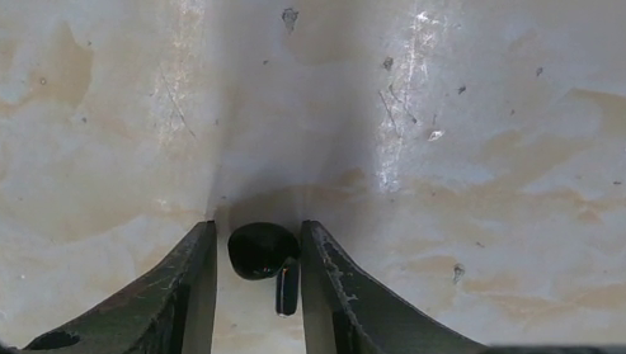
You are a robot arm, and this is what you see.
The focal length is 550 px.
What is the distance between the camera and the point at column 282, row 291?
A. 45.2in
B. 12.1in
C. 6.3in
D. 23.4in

C

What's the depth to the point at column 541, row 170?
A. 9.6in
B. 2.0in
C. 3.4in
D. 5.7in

D

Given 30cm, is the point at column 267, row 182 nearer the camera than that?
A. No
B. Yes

B

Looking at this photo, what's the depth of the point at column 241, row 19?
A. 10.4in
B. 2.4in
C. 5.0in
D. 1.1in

C

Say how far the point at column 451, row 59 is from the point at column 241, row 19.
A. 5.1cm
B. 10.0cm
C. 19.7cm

A

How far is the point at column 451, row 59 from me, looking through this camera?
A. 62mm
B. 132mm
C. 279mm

B

